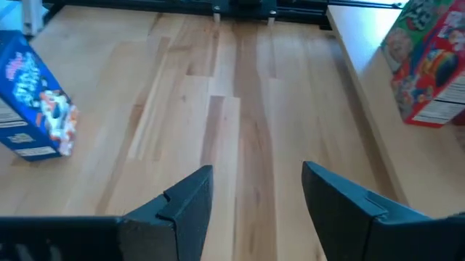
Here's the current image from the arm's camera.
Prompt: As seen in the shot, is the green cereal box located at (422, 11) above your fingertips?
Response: yes

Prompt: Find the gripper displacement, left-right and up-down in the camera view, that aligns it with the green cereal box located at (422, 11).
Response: 212mm to the right, then 91mm up

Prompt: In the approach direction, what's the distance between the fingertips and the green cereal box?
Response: 218mm

